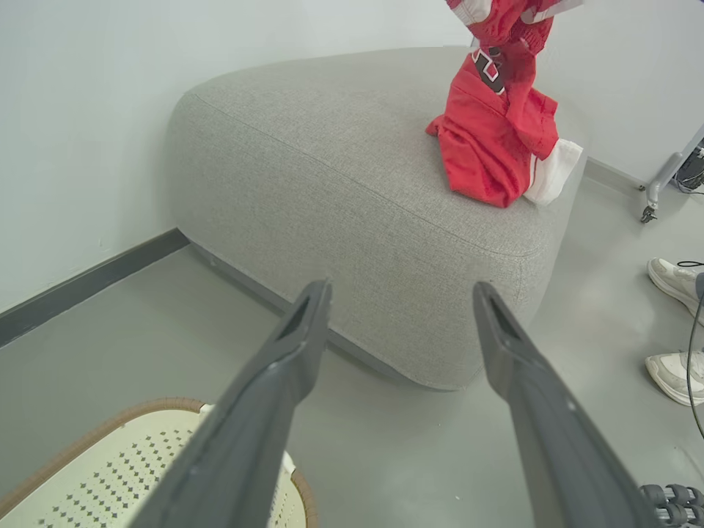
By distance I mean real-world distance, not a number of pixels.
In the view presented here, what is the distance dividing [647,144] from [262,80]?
149.3 centimetres

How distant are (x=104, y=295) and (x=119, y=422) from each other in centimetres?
34.2

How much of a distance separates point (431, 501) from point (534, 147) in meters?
0.484

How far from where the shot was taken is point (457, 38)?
1195 mm

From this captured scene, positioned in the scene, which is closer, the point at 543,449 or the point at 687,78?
the point at 543,449

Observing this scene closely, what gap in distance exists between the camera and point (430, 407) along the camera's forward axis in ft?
1.911

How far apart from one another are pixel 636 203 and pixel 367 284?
59.82 inches

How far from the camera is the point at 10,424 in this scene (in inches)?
18.13

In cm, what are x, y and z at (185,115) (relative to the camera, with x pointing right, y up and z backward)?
(-21.5, 19.4, -49.8)

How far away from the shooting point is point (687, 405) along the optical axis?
2.071ft

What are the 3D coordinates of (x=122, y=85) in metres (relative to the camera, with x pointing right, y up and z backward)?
(-0.296, 0.232, -0.497)

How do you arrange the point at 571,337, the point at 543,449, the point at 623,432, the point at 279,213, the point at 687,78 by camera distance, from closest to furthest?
the point at 543,449 < the point at 279,213 < the point at 623,432 < the point at 571,337 < the point at 687,78

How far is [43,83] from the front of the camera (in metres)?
0.429

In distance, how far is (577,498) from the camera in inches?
2.13

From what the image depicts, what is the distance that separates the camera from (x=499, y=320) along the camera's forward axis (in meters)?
0.096

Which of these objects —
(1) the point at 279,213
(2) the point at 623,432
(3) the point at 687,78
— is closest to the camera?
(1) the point at 279,213

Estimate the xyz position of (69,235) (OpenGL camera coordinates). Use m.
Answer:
(-0.397, 0.040, -0.542)

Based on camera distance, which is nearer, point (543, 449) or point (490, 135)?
point (543, 449)

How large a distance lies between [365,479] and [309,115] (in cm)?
49.6

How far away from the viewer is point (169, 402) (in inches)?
14.76

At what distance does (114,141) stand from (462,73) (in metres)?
0.470

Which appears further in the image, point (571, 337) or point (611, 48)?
point (611, 48)

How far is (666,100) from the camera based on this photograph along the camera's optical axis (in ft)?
3.784
